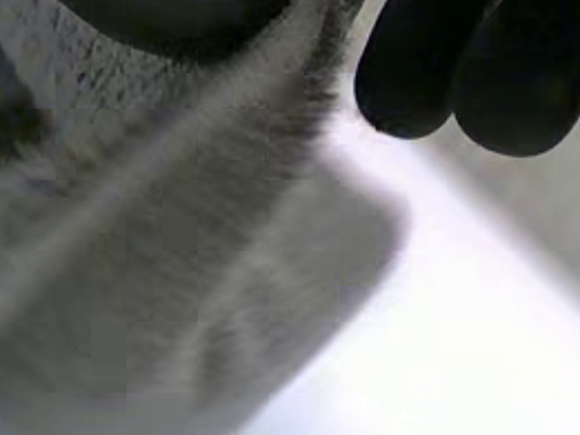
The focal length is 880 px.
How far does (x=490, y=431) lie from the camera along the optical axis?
434mm

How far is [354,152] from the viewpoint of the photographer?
602 millimetres

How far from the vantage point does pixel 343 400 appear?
0.40 metres

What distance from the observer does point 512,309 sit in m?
0.54

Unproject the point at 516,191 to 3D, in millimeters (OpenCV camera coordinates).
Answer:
(171, -19, 645)

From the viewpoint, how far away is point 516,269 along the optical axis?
592mm

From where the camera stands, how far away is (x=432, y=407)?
0.43 meters

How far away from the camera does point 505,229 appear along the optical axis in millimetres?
633

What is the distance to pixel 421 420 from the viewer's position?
41.2 centimetres

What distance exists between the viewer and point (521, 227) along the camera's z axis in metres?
0.64
